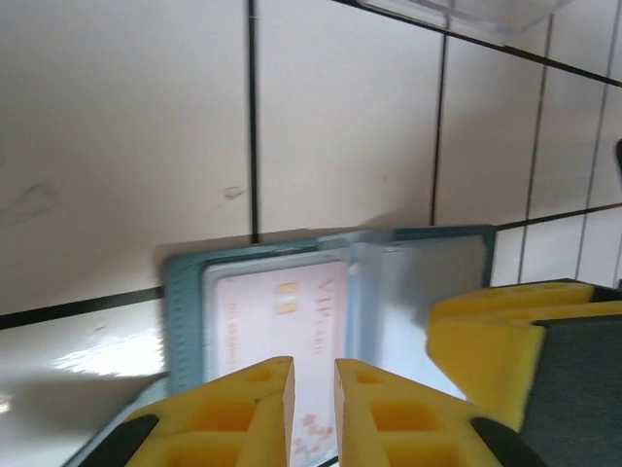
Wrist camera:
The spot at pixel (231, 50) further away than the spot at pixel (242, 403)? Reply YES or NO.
YES

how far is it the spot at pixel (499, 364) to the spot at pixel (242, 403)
84 millimeters

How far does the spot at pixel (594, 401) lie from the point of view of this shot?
106 millimeters

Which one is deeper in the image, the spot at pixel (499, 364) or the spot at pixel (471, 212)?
the spot at pixel (471, 212)

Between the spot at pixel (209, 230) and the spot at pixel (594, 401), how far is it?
124 millimeters

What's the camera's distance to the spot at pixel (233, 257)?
131 millimeters

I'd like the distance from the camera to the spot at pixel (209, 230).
127 millimeters

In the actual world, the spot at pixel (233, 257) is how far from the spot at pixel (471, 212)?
145 millimeters

